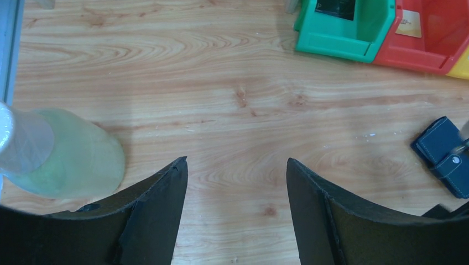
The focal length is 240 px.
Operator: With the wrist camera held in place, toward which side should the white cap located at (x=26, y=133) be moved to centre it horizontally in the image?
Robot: right
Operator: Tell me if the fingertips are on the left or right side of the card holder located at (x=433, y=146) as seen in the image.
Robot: left
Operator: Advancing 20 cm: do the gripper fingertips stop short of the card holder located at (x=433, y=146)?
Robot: no
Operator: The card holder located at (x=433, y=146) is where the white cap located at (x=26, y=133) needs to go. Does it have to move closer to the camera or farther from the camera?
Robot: farther
